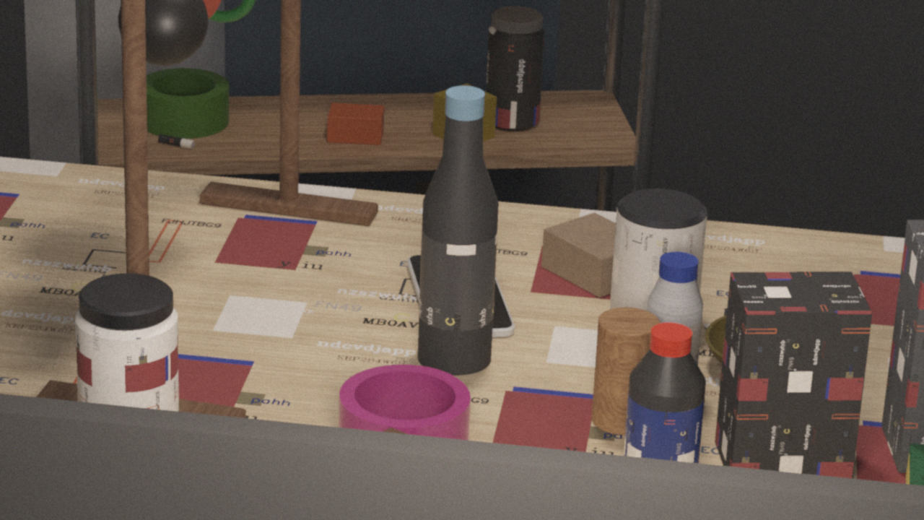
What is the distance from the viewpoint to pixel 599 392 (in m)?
1.95

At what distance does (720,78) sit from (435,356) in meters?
2.66

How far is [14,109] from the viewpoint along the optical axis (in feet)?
14.28

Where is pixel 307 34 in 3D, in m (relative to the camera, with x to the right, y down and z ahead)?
(-0.261, -0.381, 4.299)

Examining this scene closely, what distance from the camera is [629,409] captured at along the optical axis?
1860 millimetres

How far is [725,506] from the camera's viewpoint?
51.96 inches

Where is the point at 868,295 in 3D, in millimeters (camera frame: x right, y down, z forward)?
(352, 30, 2197)

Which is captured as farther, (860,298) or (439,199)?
(439,199)

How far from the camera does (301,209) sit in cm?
229.2

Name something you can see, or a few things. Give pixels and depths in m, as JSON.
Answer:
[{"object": "box", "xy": [792, 372], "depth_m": 1.855}, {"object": "bottle", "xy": [458, 245], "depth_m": 1.986}]

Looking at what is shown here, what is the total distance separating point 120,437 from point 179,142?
1658 mm

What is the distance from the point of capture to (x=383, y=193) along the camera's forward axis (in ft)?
7.71

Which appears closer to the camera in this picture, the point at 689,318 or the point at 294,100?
the point at 689,318

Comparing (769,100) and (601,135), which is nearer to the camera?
(601,135)

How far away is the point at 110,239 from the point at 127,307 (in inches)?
16.82

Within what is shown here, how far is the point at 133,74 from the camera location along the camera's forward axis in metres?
1.83

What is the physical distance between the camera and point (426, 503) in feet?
4.41

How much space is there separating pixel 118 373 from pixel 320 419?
19.4cm
